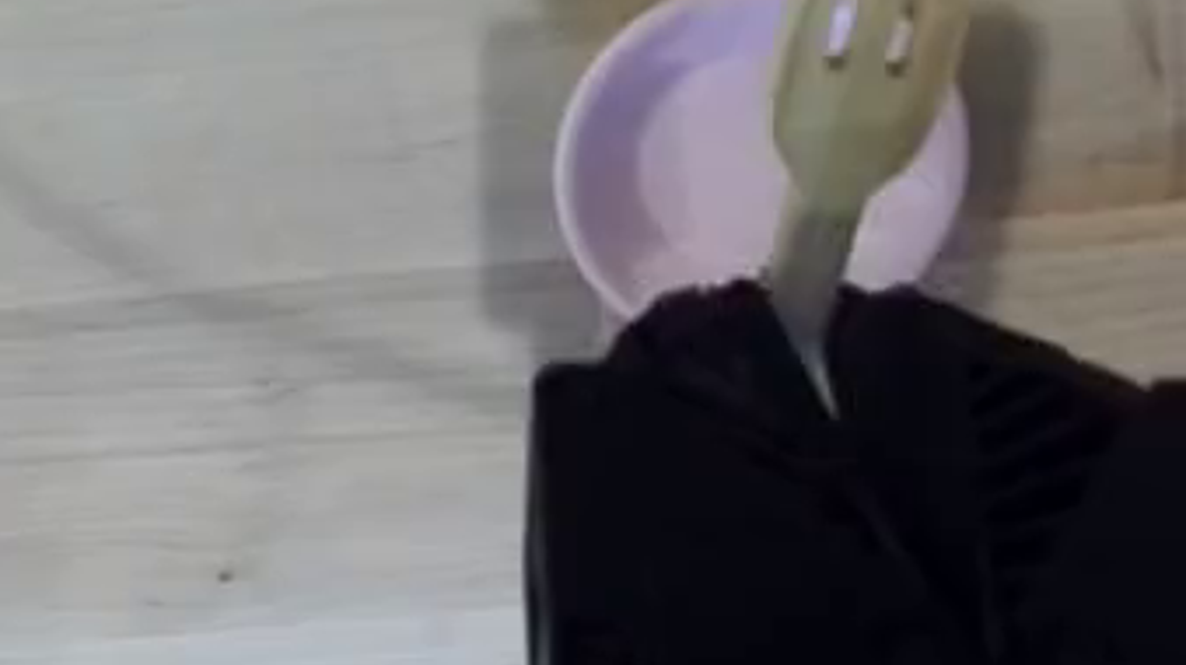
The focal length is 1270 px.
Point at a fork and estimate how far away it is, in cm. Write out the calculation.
Pixel: (869, 75)
Edges: (770, 122), (914, 154)
Span in the image = sqrt((914 - 770)^2 + (154 - 122)^2) = 148 px
Real span ≈ 2.3 cm
Depth = focal length * real span / span in the image = 1270 * 2.3 / 148 = 19.7 cm
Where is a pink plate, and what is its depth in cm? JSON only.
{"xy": [697, 159], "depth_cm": 25.3}
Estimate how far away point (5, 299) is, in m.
0.274
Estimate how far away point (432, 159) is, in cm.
26.0
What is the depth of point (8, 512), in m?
0.297
